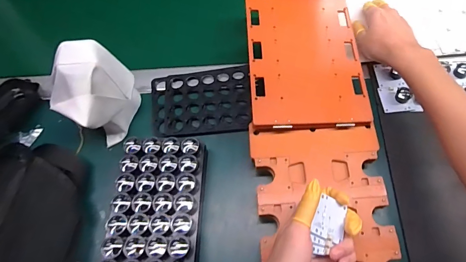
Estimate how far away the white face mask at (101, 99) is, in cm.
41.2
